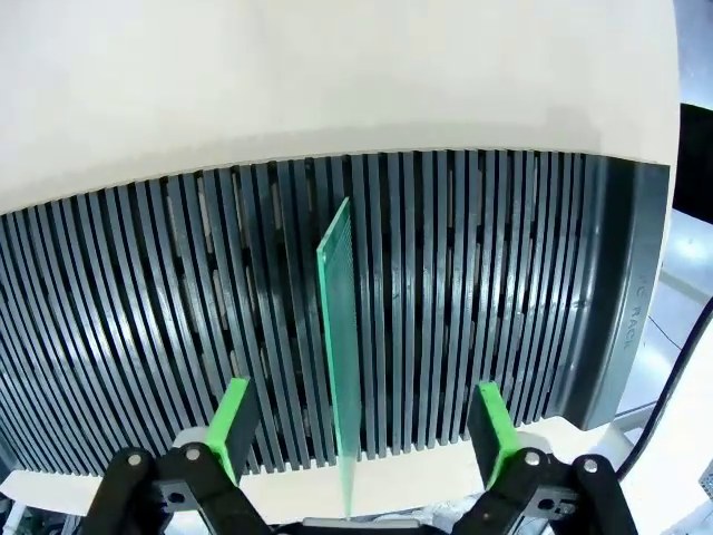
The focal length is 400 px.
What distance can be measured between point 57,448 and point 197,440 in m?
0.194

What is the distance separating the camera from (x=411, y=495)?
0.929 ft

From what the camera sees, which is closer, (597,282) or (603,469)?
(603,469)

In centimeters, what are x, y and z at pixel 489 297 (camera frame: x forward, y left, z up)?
(20.2, -7.1, -1.0)

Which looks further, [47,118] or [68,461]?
[68,461]

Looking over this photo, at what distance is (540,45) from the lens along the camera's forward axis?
17.6 centimetres

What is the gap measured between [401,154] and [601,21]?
16.5 cm

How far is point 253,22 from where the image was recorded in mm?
153

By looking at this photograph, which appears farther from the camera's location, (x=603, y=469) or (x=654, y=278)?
(x=654, y=278)

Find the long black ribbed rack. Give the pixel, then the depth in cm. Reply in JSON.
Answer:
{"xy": [467, 289], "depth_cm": 19.8}

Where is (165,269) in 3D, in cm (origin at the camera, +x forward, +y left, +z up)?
(17.0, 8.8, 0.4)

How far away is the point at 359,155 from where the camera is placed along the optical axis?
165mm

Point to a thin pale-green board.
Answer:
[337,311]

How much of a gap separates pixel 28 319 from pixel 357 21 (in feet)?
0.745

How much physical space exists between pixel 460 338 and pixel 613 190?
4.71 inches

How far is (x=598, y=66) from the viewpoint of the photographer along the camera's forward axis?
0.184 m

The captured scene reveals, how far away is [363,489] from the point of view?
270 mm

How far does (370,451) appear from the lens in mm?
229

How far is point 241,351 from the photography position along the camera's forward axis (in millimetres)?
189
